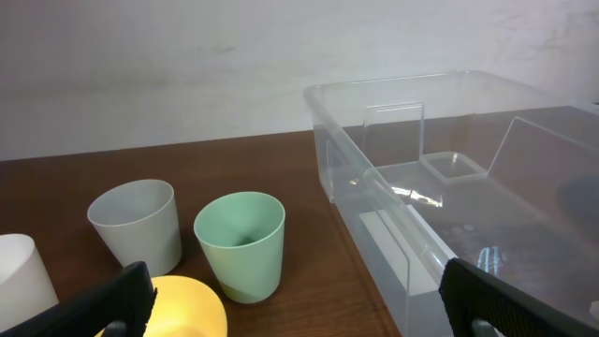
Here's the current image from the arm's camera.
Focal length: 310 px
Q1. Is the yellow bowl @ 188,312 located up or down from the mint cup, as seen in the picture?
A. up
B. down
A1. B.

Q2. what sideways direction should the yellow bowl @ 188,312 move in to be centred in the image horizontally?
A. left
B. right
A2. B.

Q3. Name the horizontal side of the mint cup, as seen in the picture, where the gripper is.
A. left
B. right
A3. B.

